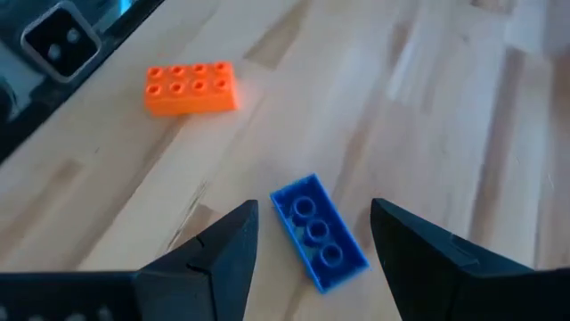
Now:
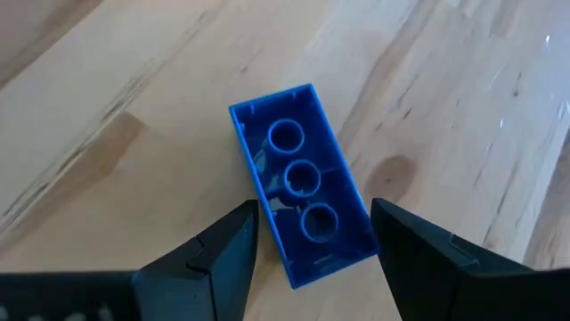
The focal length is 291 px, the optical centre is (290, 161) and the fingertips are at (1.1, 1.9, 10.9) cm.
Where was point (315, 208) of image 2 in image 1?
[327, 247]
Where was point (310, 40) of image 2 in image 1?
[305, 137]
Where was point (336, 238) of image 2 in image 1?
[342, 263]
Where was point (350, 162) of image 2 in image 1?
[343, 214]
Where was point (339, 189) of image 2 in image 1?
[337, 233]
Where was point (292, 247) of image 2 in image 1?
[318, 270]
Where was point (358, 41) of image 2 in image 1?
[335, 134]
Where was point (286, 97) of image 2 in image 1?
[298, 184]
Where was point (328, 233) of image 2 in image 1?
[336, 261]
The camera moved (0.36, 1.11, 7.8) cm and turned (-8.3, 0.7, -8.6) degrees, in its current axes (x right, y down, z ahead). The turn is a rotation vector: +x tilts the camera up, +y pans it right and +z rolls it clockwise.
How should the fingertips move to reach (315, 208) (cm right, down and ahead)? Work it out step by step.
Same point in image 1: (327, 247)
Lens distortion: small
With the camera's turn undone = (327, 247) rotated by (8.3, -0.7, 8.6) degrees = (313, 207)
Shift in x = 313 - 315 = -2 px, too small to triangulate
Depth ~ 9.9 cm
Right of the camera = (x - centre x) * depth / focal length = (315 - 290) * 9.9 / 291 = 0.9 cm
Down from the camera = (y - centre y) * depth / focal length = (208 - 161) * 9.9 / 291 = 1.6 cm
Offset = (right, down, depth) - fingertips = (0.9, 1.6, 9.9) - (1.1, 1.9, 10.9) = (-0.2, -0.3, -1.0) cm
Between the fingers? yes
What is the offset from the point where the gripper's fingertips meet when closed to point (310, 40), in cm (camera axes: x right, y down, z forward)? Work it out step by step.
Same point in image 1: (305, 137)
Lens distortion: small
With the camera's turn undone = (305, 137) rotated by (8.3, -0.7, 8.6) degrees = (308, 96)
Shift in y = 96 - 40 = 56 px
Pixels from centre = 96 - 161 = -65 px
Depth = (focal length * move down - pixels from centre * move ahead) / shift = (291 * 1.11 - (-65) * 7.8) / 56 = (323.01 - (-507)) / 56 = 830.01 / 56 = 14.8 cm
Right of the camera = (x - centre x) * depth / focal length = (310 - 290) * 14.8 / 291 = 1.0 cm
Down from the camera = (y - centre y) * depth / focal length = (40 - 161) * 14.8 / 291 = -6.2 cm
Offset = (right, down, depth) - fingertips = (1.0, -6.2, 14.8) - (1.1, 1.9, 10.9) = (-0.1, -8.1, 3.9) cm
Between the fingers? no
